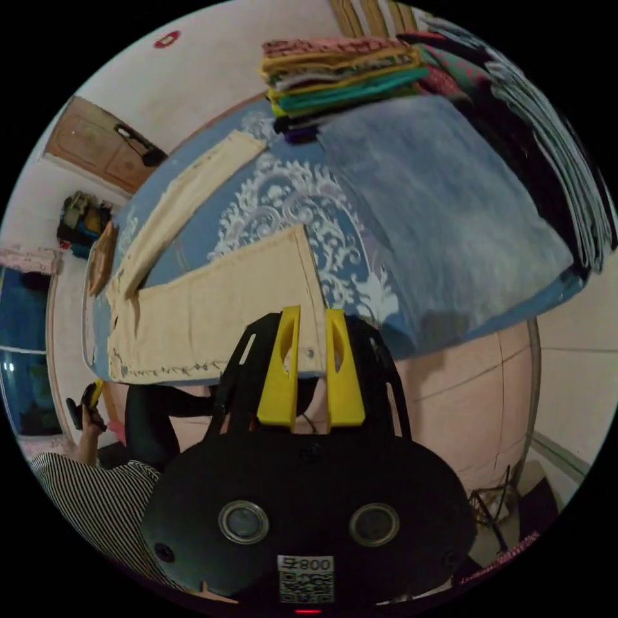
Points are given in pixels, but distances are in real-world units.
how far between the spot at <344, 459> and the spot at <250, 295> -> Best guess: 31.8 centimeters.
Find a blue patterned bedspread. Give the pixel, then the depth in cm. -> <280, 201>, 33.1 centimeters
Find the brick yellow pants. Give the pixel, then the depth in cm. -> <212, 309>, 34.7 centimeters
